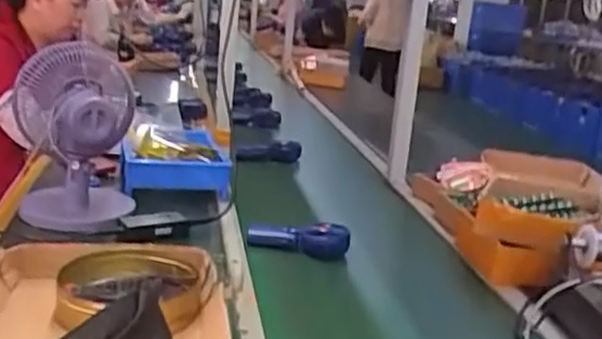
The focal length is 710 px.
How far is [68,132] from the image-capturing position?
112.7 centimetres

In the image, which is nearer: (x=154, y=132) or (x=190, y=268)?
(x=190, y=268)

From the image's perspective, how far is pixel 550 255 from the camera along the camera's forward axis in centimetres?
112.6

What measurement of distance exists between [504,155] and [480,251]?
0.690 m

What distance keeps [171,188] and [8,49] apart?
54.3 cm

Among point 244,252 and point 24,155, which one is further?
point 24,155

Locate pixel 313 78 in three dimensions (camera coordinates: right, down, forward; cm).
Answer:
(5.0, -36.5, 283.4)

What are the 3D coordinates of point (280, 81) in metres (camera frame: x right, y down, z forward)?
(-0.079, -0.345, 2.775)

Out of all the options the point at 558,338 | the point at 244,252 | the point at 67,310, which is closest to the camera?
the point at 67,310

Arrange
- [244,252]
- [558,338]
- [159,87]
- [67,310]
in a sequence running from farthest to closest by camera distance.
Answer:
1. [159,87]
2. [244,252]
3. [558,338]
4. [67,310]

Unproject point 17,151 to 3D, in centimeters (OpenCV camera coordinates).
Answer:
(-66.0, -4.3, 163.4)

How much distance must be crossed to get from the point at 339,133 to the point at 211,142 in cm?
82.6

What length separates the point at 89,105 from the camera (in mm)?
1083

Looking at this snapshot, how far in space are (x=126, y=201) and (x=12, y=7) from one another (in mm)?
728

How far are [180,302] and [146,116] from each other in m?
0.652

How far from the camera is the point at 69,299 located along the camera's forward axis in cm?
85.3

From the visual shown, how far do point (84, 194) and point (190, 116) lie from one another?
75.2 cm

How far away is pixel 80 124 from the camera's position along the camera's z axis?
1.100 m

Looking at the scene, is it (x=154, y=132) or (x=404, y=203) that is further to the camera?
(x=404, y=203)

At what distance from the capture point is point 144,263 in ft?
3.240

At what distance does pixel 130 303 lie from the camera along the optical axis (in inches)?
27.22

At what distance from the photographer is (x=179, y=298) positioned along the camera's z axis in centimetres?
92.8

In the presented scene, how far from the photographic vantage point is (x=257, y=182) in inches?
67.36
